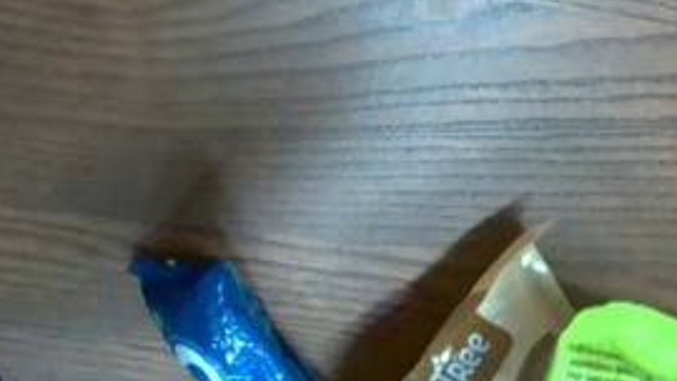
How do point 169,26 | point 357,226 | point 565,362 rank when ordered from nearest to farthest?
point 565,362 < point 169,26 < point 357,226

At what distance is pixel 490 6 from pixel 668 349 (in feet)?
0.536

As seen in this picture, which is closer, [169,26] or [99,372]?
[169,26]

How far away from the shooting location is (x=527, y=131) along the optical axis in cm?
37.0

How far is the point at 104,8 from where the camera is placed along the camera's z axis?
0.347m

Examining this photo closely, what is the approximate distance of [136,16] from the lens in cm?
34.8

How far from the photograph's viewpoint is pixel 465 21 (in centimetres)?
35.7

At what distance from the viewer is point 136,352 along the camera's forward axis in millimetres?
379

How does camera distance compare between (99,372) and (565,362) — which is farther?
(99,372)

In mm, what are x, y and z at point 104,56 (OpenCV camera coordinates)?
(-98, -57, 351)

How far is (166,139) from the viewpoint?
0.360 metres

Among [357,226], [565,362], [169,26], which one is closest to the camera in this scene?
[565,362]

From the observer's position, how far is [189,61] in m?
0.353

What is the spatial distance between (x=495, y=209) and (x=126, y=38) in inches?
7.08

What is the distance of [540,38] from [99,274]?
0.221 metres

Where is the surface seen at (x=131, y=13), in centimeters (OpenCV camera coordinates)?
(-8.6, -7.5, 34.8)

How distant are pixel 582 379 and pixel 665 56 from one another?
0.530 feet

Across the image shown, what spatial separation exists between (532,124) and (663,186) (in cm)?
7.3

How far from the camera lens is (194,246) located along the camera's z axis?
0.371m

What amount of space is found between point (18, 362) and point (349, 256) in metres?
0.150

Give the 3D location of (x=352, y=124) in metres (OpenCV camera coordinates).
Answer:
(0.007, -0.030, 0.364)

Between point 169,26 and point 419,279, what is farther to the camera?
point 419,279

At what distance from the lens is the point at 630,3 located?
36.0 centimetres
